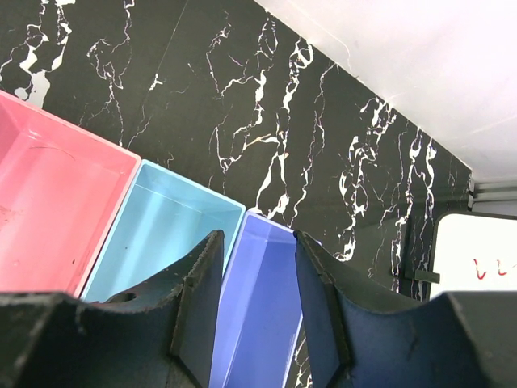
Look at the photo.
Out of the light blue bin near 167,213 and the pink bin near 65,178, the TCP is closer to the light blue bin.
